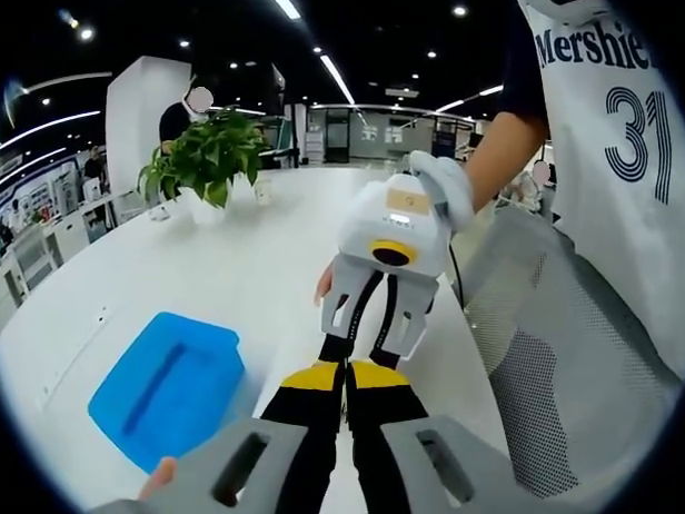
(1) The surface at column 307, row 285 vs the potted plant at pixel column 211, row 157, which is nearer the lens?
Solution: the surface at column 307, row 285
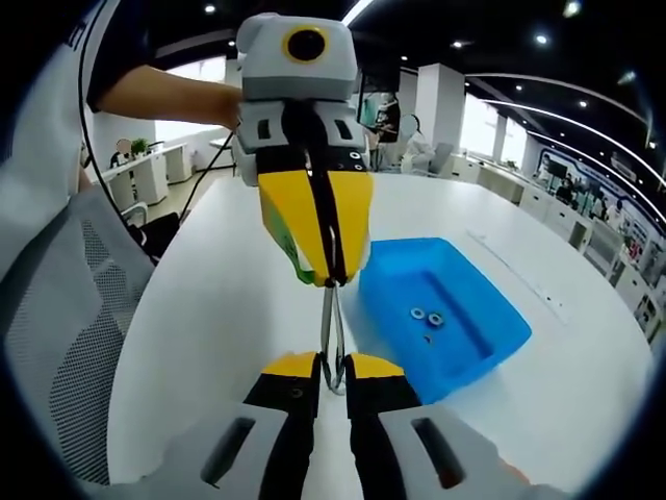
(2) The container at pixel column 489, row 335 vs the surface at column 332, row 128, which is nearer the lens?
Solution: the surface at column 332, row 128
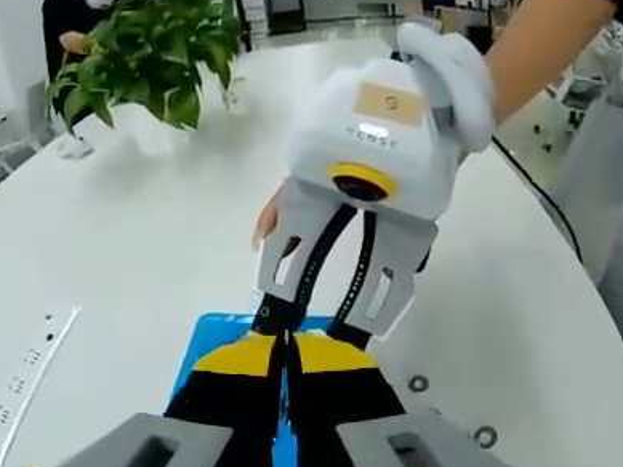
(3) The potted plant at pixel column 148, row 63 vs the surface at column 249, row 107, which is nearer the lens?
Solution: the potted plant at pixel column 148, row 63
